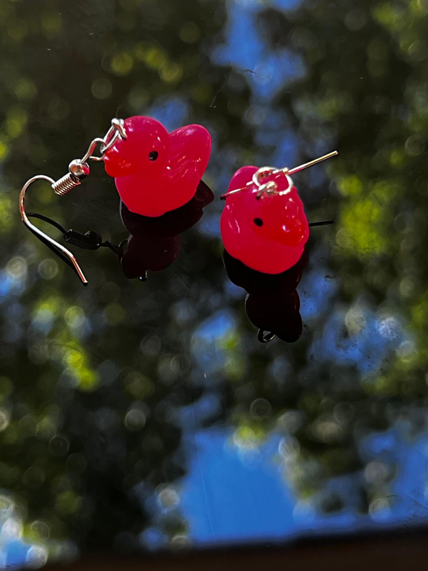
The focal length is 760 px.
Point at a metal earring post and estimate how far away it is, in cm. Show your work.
Position in the image: (272, 184)
Endpoints: (220, 198), (338, 153)
Size in pixels = √((338 − 220)² + (198 − 153)²) = 126 px
True size ≈ 1.8 cm
Depth = focal length × true size / size in pixels = 760 × 1.8 / 126 = 10.9 cm
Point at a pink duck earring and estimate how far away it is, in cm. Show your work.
Position in the image: (134, 172)
Endpoints: (33, 232), (208, 133)
Size in pixels = √((208 − 33)² + (232 − 133)²) = 201 px
True size ≈ 2.9 cm
Depth = focal length × true size / size in pixels = 760 × 2.9 / 201 = 11.0 cm
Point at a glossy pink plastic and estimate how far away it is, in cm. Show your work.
Position in the image: (264, 224)
Endpoints: (241, 168), (283, 271)
Size in pixels = √((283 − 241)² + (271 − 168)²) = 111 px
True size ≈ 1.6 cm
Depth = focal length × true size / size in pixels = 760 × 1.6 / 111 = 11.0 cm
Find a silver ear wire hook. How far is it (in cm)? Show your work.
Position in the image: (67, 185)
Endpoints: (46, 245), (112, 119)
Size in pixels = √((112 − 46)² + (245 − 119)²) = 142 px
True size ≈ 2.1 cm
Depth = focal length × true size / size in pixels = 760 × 2.1 / 142 = 11.2 cm
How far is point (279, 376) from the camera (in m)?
0.107
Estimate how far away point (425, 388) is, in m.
0.106
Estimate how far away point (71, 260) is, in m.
0.117
